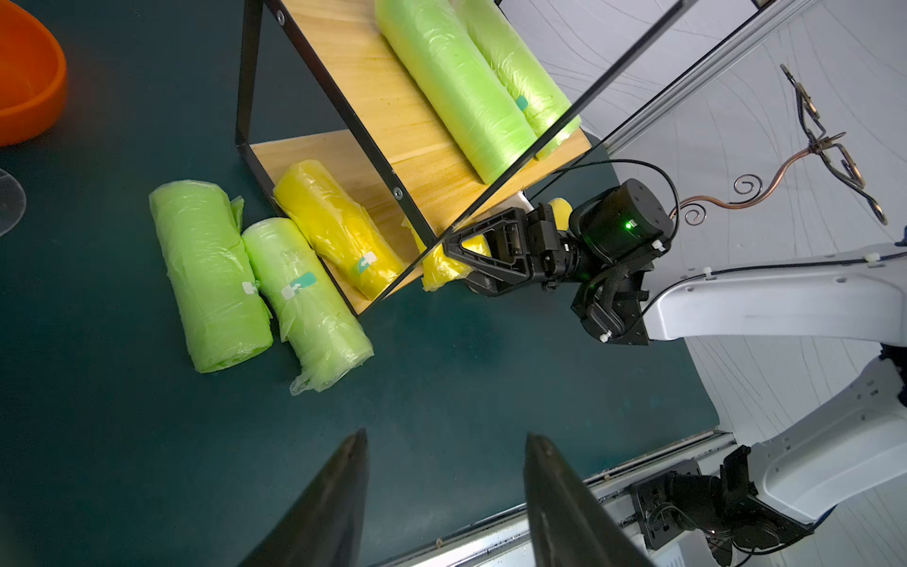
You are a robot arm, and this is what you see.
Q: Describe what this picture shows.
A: A robot arm with a black gripper reaches toward a yellow roll on the lower level of a wooden shelf with a dark metal frame, with green and yellow plastic rolls on the shelf and more green rolls on the dark table beside it.
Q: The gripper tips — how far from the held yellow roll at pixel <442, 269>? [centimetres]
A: Approx. 18.6 cm.
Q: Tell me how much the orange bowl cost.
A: Can't tell from the photo.
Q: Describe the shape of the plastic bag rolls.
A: They are roughly cylindrical.
